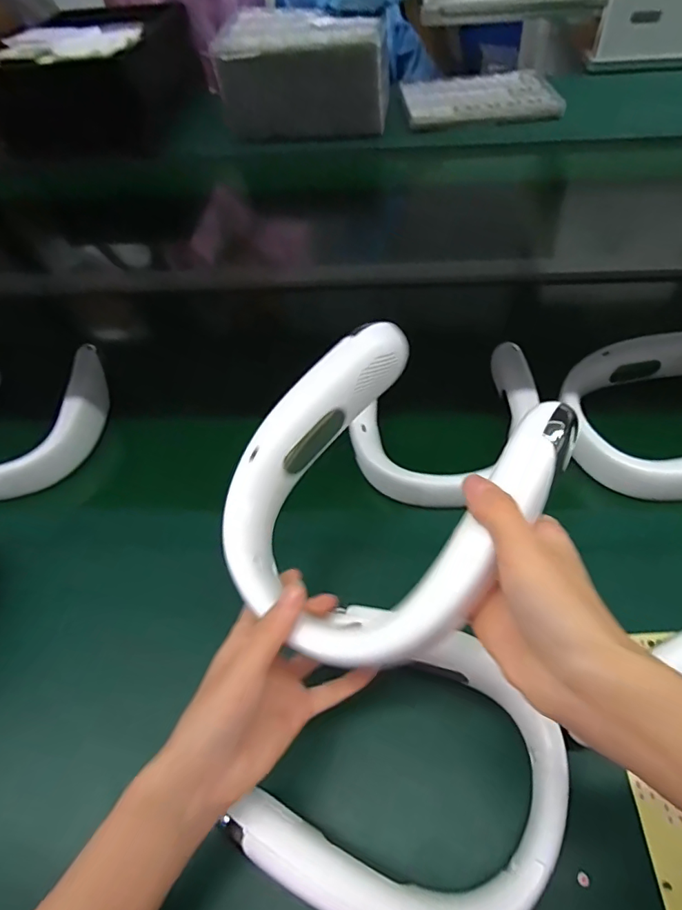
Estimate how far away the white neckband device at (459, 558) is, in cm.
31.0
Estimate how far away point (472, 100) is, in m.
1.052
